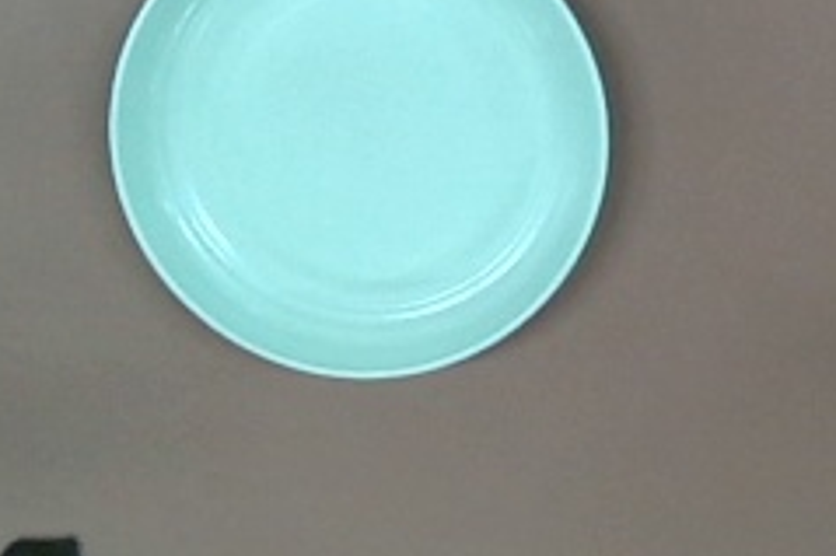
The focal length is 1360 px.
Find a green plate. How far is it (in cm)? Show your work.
Position in the image: (358, 134)
Endpoints: (110, 136), (610, 136)
Span in pixels = 610 − 110 = 500 px
Real span ≈ 20.0 cm
Distance from the camera = focal length × real span / span in pixels = 1360 × 20.0 / 500 = 54.4 cm
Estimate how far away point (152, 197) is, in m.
0.550
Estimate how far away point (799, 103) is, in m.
0.560
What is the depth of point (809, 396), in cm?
58.1
